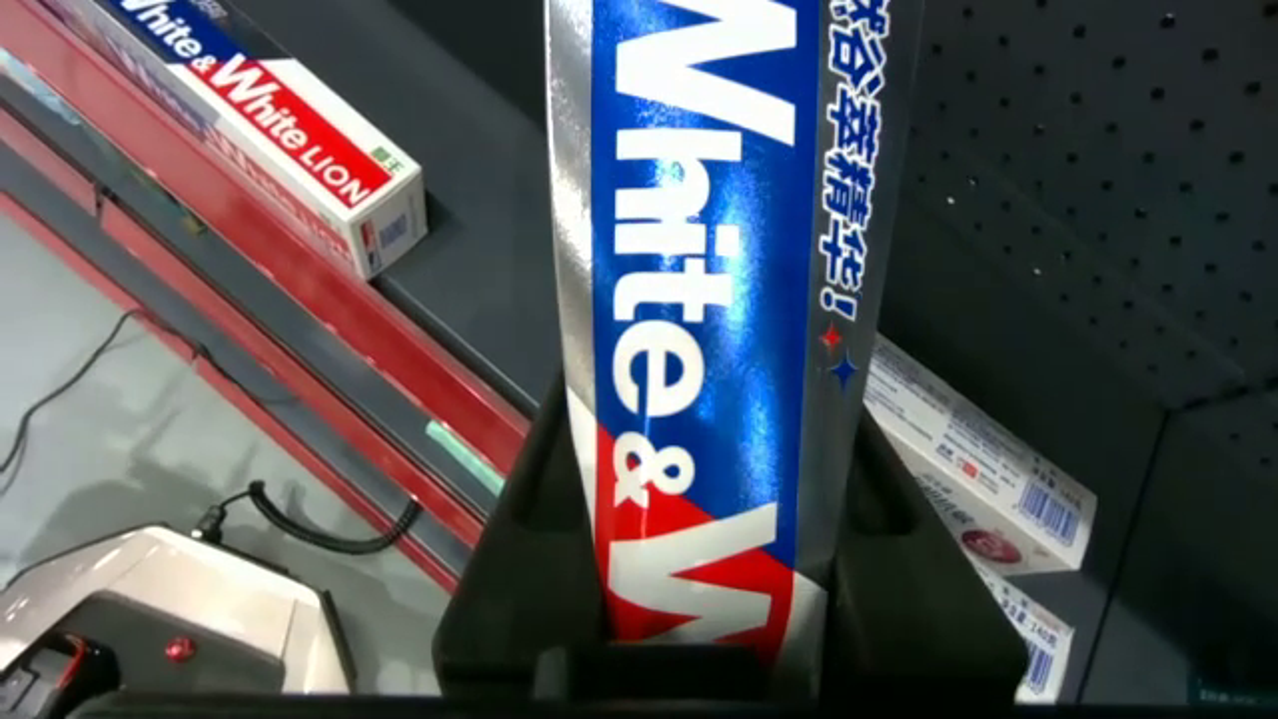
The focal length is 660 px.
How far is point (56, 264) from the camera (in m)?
1.115
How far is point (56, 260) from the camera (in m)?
1.117
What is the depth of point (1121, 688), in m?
0.344
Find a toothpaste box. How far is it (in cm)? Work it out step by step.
Position in the image: (300, 146)
Edge pixels: (208, 145), (288, 56)
Size in pixels = √((288 - 208)² + (145 - 56)²) = 120 px
True size ≈ 5.6 cm
Depth = focal length × true size / size in pixels = 660 × 5.6 / 120 = 30.8 cm
